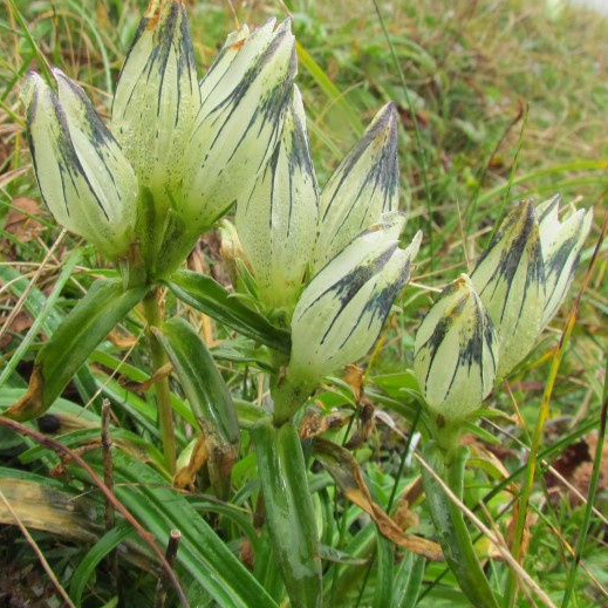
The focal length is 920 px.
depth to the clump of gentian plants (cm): 20
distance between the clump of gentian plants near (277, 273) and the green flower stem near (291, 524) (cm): 5
